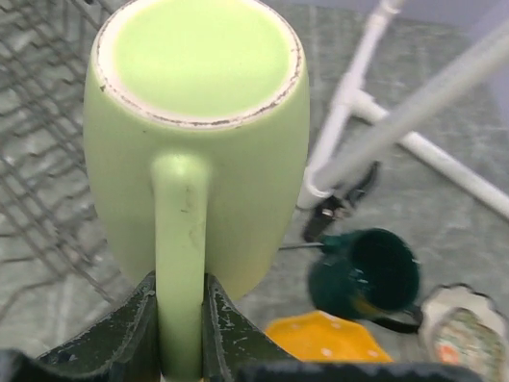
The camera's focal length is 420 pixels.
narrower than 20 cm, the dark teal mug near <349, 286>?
Yes
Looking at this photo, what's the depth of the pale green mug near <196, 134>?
10.0 cm
